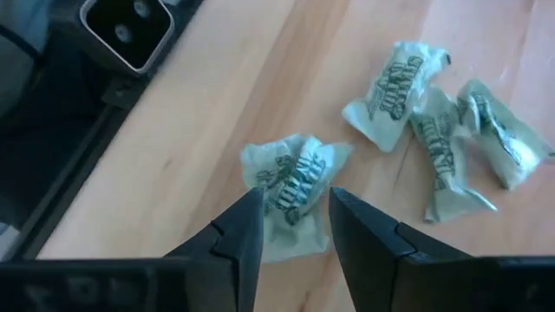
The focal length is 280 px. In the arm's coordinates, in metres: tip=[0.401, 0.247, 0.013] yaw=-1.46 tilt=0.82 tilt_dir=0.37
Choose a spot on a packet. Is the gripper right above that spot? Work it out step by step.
Packet: at (294, 177)
Where the gripper would land: (304, 204)
Gap right in the image ≈ -0.003 m
Gap up in the image ≈ 0.010 m
Image right, in the arm's axes = (cos(yaw), sin(yaw)) = (cos(-1.46), sin(-1.46)) = (0.111, -0.994)
Image up, in the arm's axes = (-sin(yaw), cos(yaw)) = (0.994, 0.111)
Move = gap right × image right + gap up × image up = -0.003 × (0.111, -0.994) + 0.010 × (0.994, 0.111) = (0.010, 0.004) m
Goal = tip + move = (0.401, 0.247) + (0.010, 0.004) = (0.411, 0.251) m
Length of the move = √(0.010² + 0.004²) = 0.011 m
Lined up (within 0.02 m)? 0.011 < 0.02, so yes
